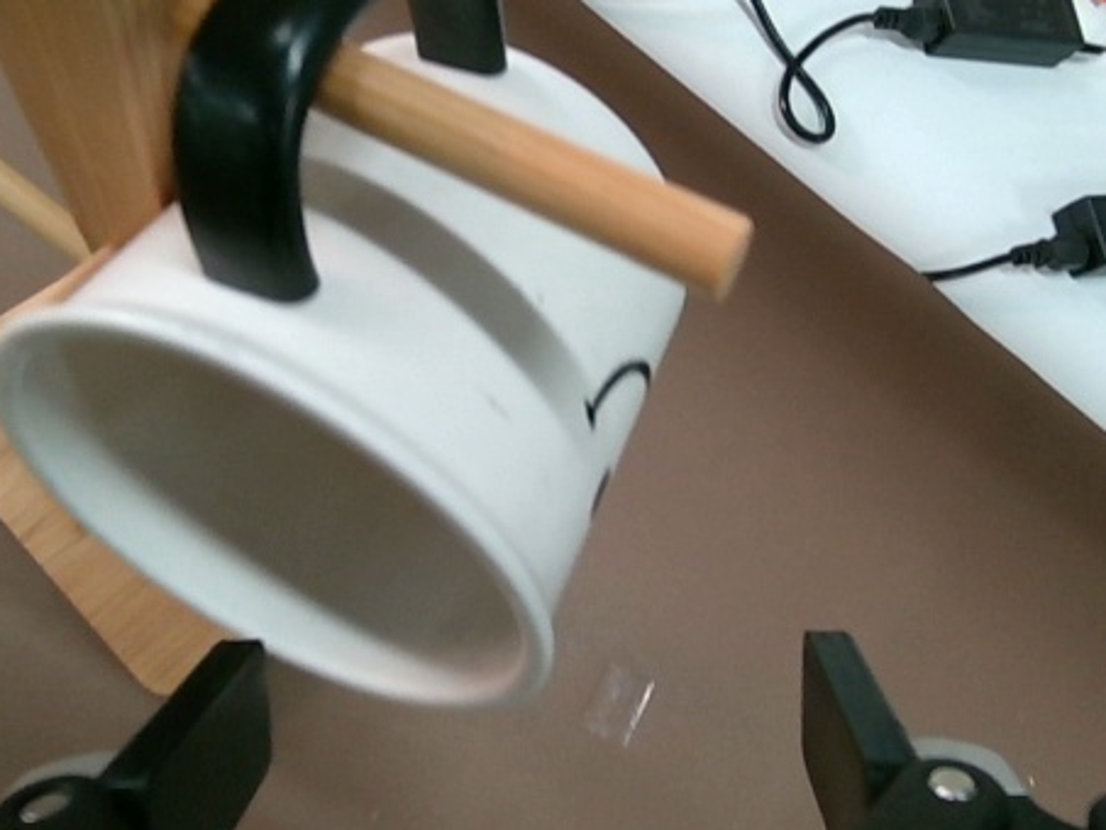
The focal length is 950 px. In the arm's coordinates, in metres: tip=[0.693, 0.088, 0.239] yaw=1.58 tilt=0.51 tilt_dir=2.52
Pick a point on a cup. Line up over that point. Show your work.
Cup: pixel (338, 401)
Going straight down, the gripper lands at: (389, 637)
Gap right in the image ≈ -0.039 m
Gap up in the image ≈ 0.032 m
Image right, in the arm's axes = (cos(yaw), sin(yaw)) = (cos(1.58), sin(1.58)) = (-0.009, 1.000)
Image up, in the arm's axes = (-sin(yaw), cos(yaw)) = (-1.000, -0.009)
Move = gap right · image right + gap up · image up = -0.039 · (-0.009, 1.000) + 0.032 · (-1.000, -0.009) = (-0.032, -0.039) m
New position = tip + move = (0.693, 0.088) + (-0.032, -0.039) = (0.661, 0.049) m
Length of the move = √((-0.032)² + (-0.039)²) = 0.050 m
Lined up before the move (within 0.02 m)? 0.050 ≥ 0.02, so no
